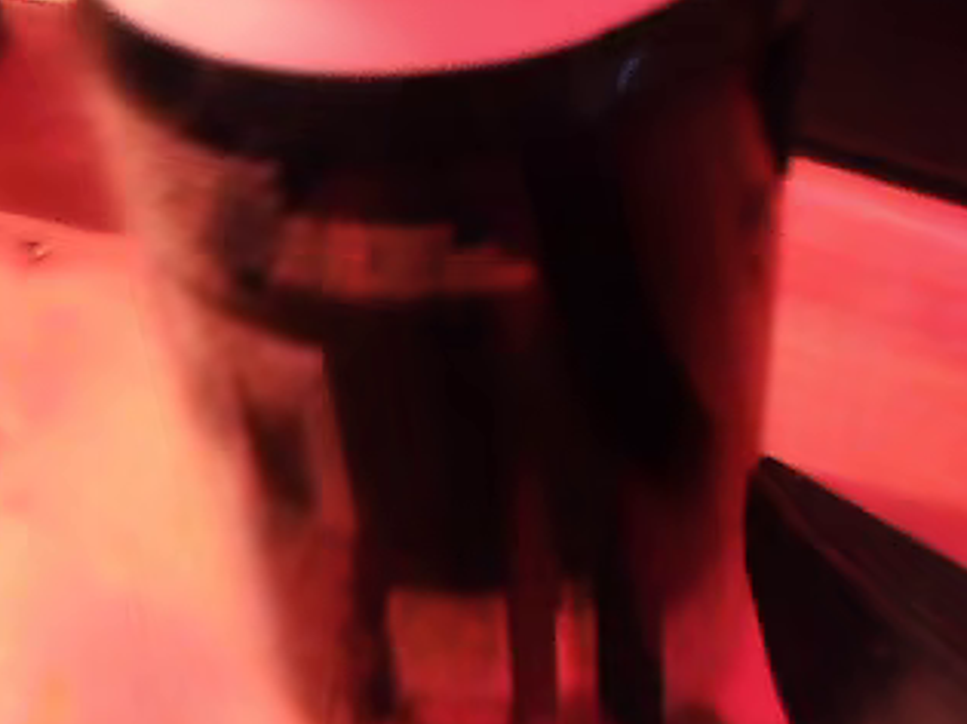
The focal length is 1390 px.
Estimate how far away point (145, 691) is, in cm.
17.9
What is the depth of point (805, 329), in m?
0.212
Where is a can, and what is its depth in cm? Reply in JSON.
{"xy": [440, 13], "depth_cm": 9.9}
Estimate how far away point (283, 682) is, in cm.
17.7
